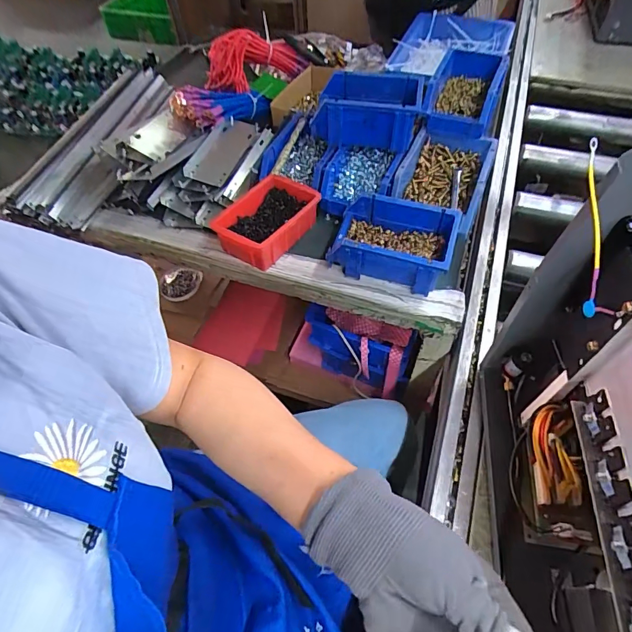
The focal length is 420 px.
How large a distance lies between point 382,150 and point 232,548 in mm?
596

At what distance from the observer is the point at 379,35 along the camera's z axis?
50.23 inches

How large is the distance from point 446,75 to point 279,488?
0.718 m

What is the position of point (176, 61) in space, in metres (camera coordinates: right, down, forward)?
(-0.361, -0.658, 1.075)

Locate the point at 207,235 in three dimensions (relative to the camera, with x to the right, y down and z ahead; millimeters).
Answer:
(-168, -125, 644)

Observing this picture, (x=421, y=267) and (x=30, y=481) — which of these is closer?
(x=30, y=481)

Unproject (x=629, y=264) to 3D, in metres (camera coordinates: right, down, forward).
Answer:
(0.234, -0.038, 0.311)

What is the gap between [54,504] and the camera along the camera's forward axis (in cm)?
20.3

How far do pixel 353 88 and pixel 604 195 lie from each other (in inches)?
17.52

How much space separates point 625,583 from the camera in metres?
0.283

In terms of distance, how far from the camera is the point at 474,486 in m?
0.456

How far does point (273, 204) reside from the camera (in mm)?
651

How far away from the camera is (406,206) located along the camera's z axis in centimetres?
56.5

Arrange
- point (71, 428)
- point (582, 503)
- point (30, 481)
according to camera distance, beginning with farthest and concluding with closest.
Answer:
1. point (582, 503)
2. point (71, 428)
3. point (30, 481)

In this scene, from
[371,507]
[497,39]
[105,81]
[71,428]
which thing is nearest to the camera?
[71,428]

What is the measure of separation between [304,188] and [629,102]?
815 millimetres

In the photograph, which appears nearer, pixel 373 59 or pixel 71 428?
pixel 71 428

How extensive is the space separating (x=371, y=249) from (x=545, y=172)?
2.356ft

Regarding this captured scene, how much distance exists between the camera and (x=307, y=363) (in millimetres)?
905

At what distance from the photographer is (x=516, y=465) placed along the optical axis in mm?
435

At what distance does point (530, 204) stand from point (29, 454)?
0.782 meters

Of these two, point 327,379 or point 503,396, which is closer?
point 503,396

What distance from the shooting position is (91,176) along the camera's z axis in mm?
668
